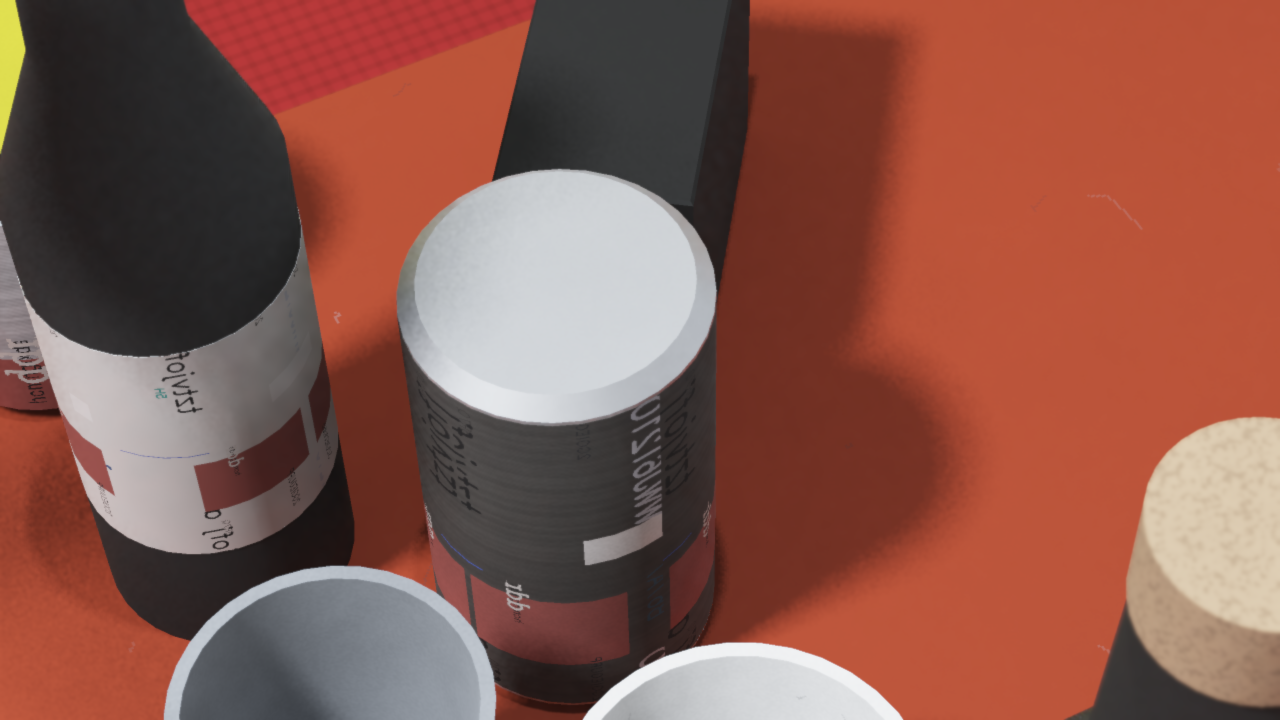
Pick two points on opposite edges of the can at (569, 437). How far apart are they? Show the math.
True size ≈ 6.4 cm
Edges: (414, 437), (715, 437)
Size in the image = 715 - 414 = 301 px
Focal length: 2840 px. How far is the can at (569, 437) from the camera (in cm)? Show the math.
Depth = focal length * true size / size in the image = 2840 * 6.4 / 301 = 60.4 cm
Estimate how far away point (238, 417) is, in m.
0.606
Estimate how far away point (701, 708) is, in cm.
58.2
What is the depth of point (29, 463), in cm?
70.6
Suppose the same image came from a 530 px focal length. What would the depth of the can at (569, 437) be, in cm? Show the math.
Depth = focal length * true size / size in the image = 530 * 6.4 / 301 = 11.3 cm
